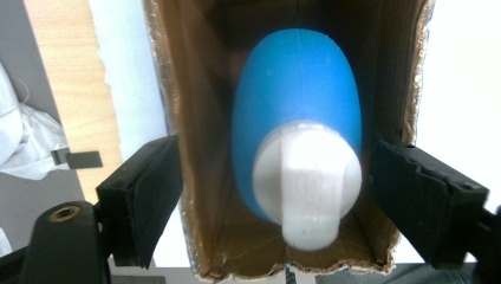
Between the white-capped blue bottle and the white cap @ (306, 173), the tinier object in reality is the white cap.
Sliding the white-capped blue bottle over to the white cap @ (306, 173) would move it in the image in this vertical direction: down.
